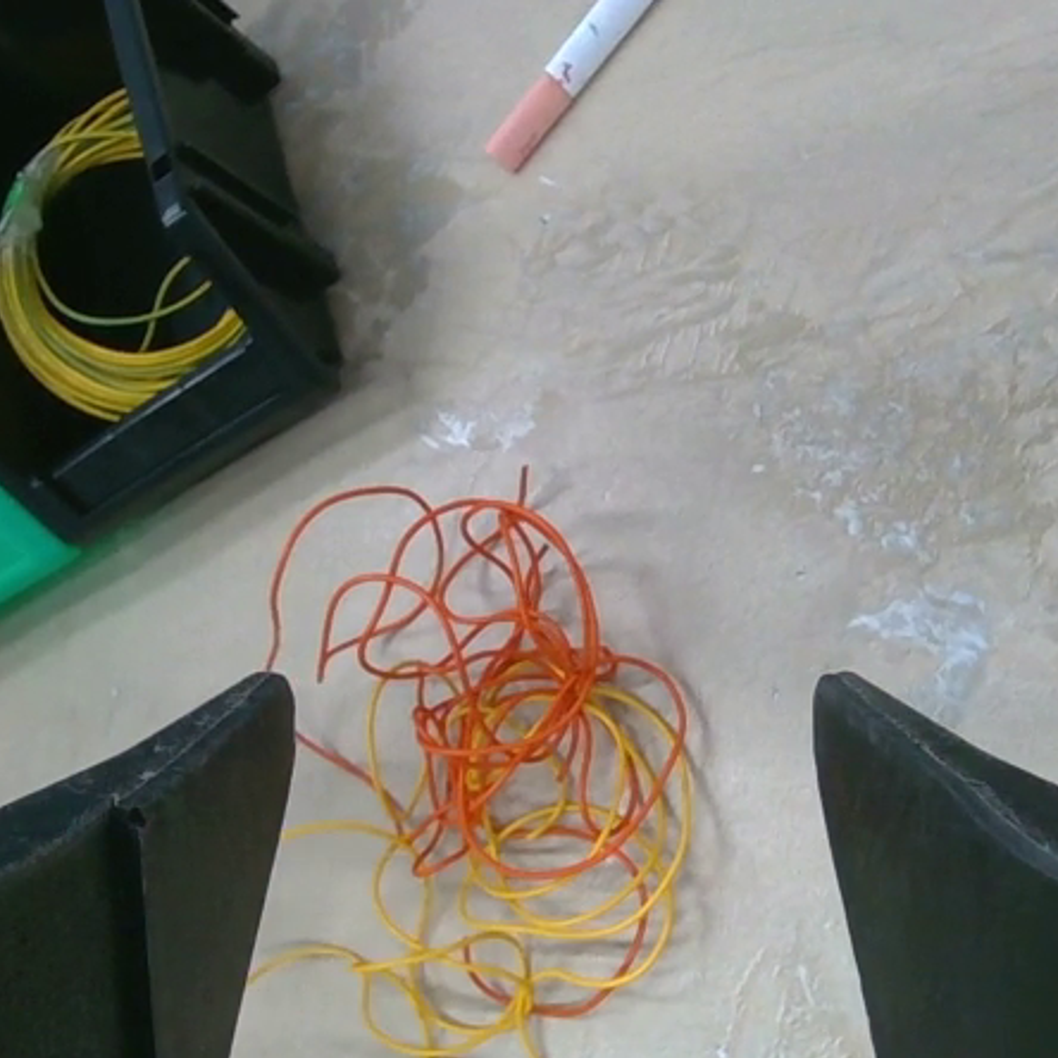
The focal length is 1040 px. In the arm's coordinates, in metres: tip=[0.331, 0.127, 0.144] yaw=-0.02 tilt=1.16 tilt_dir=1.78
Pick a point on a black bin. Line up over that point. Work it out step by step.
Black bin: pixel (13, 60)
Going straight down, the gripper lands at: (803, 742)
Gap right in the image ~ -0.252 m
Gap up in the image ~ 0.246 m
Image right, in the arm's axes = (cos(yaw), sin(yaw)) = (cos(-0.02), sin(-0.02)) = (1.000, -0.020)
Image up, in the arm's axes = (-sin(yaw), cos(yaw)) = (0.020, 1.000)
Move = gap right * image right + gap up * image up = -0.252 * (1.000, -0.020) + 0.246 * (0.020, 1.000) = (-0.247, 0.251) m
Goal = tip + move = (0.331, 0.127) + (-0.247, 0.251) = (0.084, 0.378) m
Distance to move = sqrt((-0.247)**2 + 0.251**2) = 0.352 m
Lined up before the move (within 0.02 m)? 0.352 >= 0.02, so no
